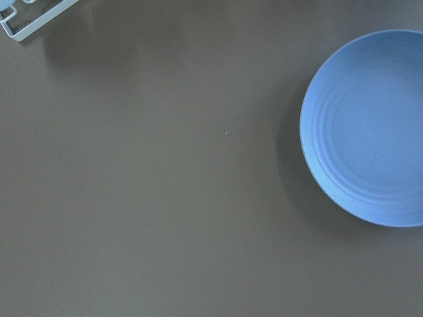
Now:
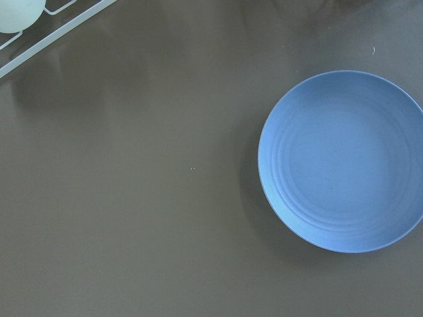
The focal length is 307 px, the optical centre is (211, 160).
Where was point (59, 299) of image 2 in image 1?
[89, 261]
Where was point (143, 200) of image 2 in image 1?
[176, 164]
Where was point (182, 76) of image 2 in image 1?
[219, 35]
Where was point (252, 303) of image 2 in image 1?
[285, 275]
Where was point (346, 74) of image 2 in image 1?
[400, 35]
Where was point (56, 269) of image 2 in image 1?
[86, 230]
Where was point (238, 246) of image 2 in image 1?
[273, 215]
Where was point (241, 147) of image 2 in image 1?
[280, 112]
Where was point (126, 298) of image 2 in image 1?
[156, 263]
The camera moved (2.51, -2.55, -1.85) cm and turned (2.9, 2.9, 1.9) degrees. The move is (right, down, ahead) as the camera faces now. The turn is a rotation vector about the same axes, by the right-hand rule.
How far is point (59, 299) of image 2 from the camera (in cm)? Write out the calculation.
Same point in image 1: (89, 261)
Lens distortion: small
Corrected for the turn = (89, 261) rotated by (-2.9, -2.9, -1.9) degrees = (72, 285)
Parallax in y = 285 − 299 = -14 px
Pixels from centre = 285 − 160 = 125 px
Depth = (focal length × move down − pixels from centre × move ahead) ÷ parallax = (307 × (-2.55) − 125 × (-1.85)) ÷ (-14) = (-782.85 − (-231.25)) ÷ (-14) = -551.6 ÷ (-14) = 39.4 cm
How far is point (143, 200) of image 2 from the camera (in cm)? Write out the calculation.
Same point in image 1: (176, 164)
Lens distortion: small
Corrected for the turn = (176, 164) rotated by (-2.9, -2.9, -1.9) degrees = (160, 181)
Parallax in y = 181 − 200 = -19 px
Pixels from centre = 181 − 160 = 21 px
Depth = (focal length × move down − pixels from centre × move ahead) ÷ parallax = (307 × (-2.55) − 21 × (-1.85)) ÷ (-19) = (-782.85 − (-38.85)) ÷ (-19) = -744 ÷ (-19) = 39.2 cm
